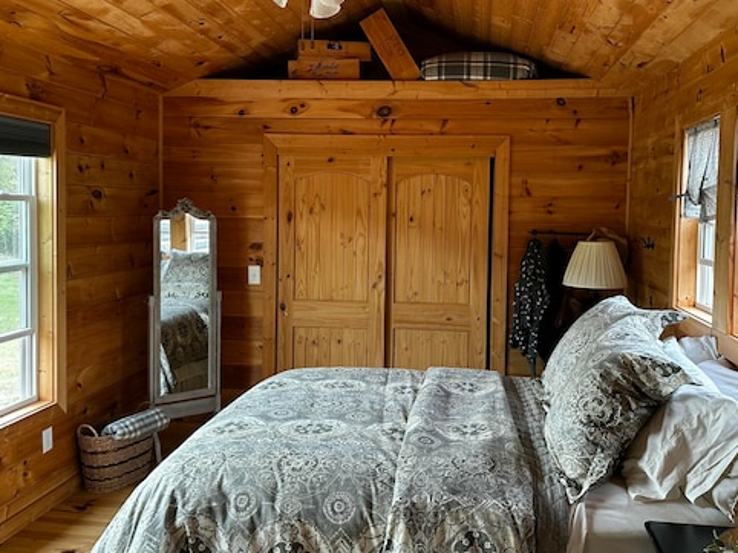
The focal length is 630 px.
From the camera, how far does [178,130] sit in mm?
4380

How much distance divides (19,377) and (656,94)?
3741 millimetres

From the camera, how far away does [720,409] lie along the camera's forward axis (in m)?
1.80

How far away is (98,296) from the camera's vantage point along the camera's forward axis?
373cm

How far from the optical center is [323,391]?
9.16 ft

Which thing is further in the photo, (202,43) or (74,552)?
(202,43)

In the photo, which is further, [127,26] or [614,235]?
[614,235]

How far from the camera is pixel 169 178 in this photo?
4431 millimetres

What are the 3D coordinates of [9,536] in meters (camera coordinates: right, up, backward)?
(-1.67, -1.21, -3.13)

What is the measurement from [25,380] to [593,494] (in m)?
2.81

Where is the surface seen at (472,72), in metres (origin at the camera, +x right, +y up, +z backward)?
(0.67, 1.33, -3.97)

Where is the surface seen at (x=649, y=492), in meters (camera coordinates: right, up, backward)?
(0.85, -0.65, -1.87)

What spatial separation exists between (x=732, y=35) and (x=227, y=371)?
12.0ft

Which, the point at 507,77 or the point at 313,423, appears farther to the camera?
the point at 507,77

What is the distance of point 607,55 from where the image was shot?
3339mm

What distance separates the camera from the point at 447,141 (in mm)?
4128

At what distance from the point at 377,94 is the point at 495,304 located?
63.6 inches

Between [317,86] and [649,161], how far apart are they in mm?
2174

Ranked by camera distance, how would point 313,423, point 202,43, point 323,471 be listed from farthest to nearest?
point 202,43, point 313,423, point 323,471

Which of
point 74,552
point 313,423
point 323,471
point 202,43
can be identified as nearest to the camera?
point 323,471

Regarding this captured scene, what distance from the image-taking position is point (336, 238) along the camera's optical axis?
4.35m

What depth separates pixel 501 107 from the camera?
159 inches

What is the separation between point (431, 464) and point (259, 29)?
2.91 m
